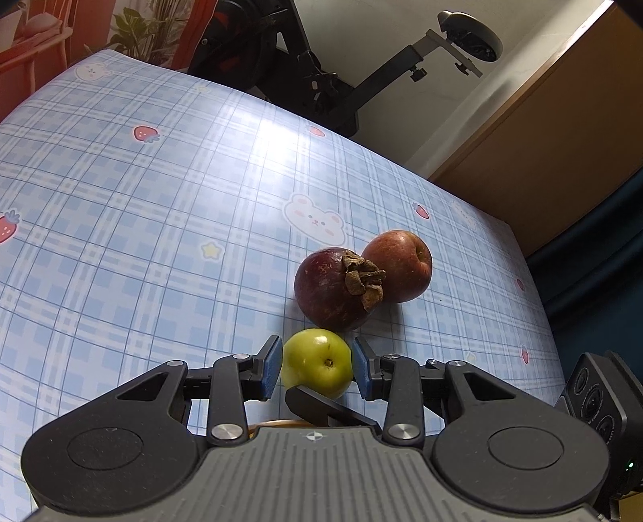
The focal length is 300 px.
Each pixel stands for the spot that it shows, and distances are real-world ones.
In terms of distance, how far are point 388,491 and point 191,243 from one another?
20.3cm

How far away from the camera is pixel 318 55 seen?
99.9 cm

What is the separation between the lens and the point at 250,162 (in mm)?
279

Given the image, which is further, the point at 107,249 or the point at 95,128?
the point at 95,128

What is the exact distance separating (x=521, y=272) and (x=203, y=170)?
22.85 inches

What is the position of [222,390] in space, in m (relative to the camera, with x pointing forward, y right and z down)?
(0.079, -0.026, 0.034)

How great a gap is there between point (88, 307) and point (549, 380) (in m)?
0.612

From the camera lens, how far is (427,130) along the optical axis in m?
1.073

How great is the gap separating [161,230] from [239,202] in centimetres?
7.4

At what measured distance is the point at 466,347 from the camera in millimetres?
297

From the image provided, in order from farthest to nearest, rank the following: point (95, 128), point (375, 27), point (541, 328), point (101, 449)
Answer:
point (375, 27) → point (541, 328) → point (95, 128) → point (101, 449)

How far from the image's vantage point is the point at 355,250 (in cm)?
28.5

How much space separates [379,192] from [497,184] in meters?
0.388

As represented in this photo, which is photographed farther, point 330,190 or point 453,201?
point 453,201

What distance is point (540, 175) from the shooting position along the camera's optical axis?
0.490m

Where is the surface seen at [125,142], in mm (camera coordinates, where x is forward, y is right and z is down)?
(216, -172, -119)

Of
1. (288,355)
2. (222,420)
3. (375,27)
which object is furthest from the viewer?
(375,27)

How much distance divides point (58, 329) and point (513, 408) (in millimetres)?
218

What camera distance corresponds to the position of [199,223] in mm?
217

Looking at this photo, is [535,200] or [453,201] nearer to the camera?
[453,201]

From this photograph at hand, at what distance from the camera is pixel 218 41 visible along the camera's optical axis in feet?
2.614

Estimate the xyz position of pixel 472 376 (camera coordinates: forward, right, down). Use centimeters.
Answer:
(8.4, 5.2, 3.4)

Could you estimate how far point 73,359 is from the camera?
12.8 centimetres
